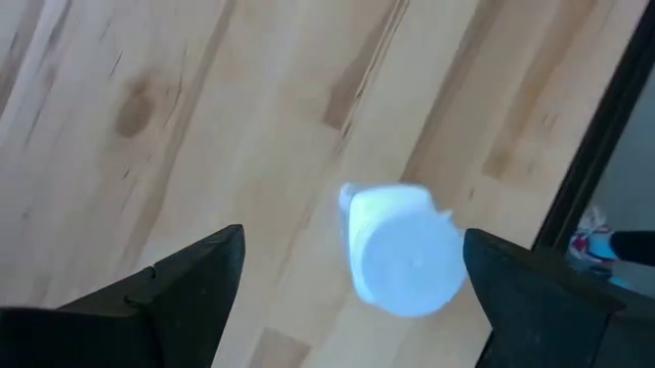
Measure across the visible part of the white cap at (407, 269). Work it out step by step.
Real span ≈ 5.5 cm
Opposite edges: (394, 184), (415, 316)
Apparent span = √((415 − 394)² + (316 − 184)²) = 134 px
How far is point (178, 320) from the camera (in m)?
0.068
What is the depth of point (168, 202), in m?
0.194
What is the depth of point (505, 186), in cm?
20.5
